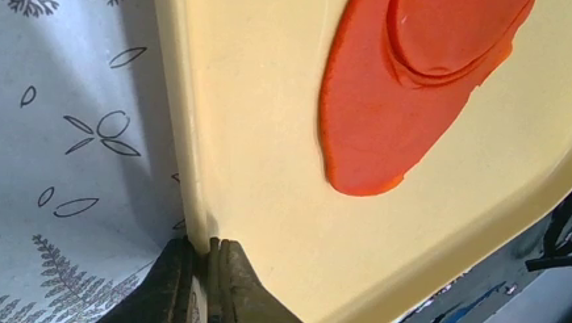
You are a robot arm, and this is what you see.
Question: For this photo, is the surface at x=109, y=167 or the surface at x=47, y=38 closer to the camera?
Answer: the surface at x=47, y=38

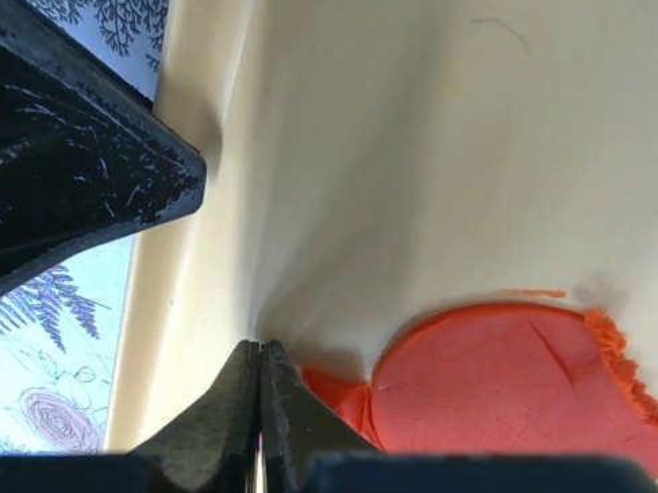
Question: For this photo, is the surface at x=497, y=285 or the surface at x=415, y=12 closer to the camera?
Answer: the surface at x=415, y=12

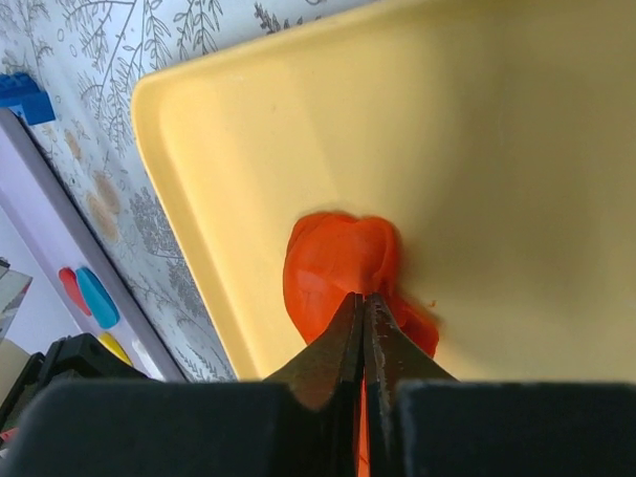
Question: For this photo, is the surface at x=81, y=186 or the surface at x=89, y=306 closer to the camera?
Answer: the surface at x=81, y=186

